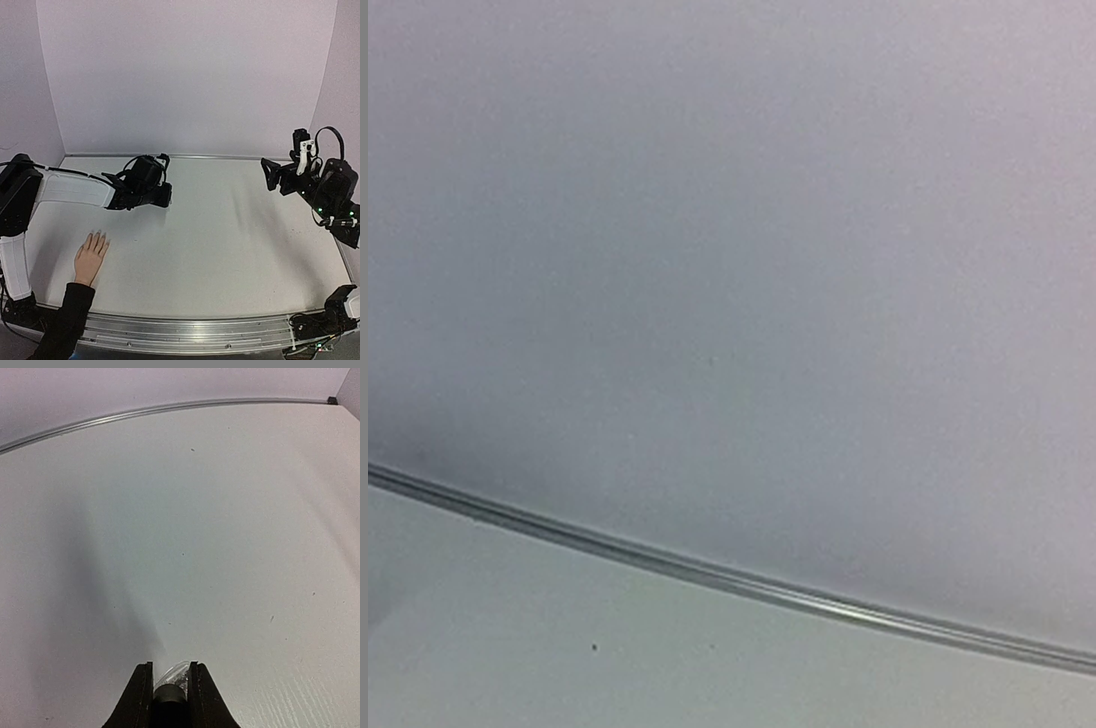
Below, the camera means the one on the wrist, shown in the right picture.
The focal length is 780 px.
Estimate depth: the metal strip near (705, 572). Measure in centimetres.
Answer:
The camera is 63.3 centimetres from the metal strip near (705, 572).
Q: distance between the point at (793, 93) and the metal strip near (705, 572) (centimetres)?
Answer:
My estimate is 38.5 centimetres.
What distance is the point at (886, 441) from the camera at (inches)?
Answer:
The depth is 22.5 inches.
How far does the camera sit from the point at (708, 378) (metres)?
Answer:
Estimated at 0.595 metres.
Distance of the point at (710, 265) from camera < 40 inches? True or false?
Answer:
true
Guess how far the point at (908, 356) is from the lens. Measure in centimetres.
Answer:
Looks like 54.5 centimetres.
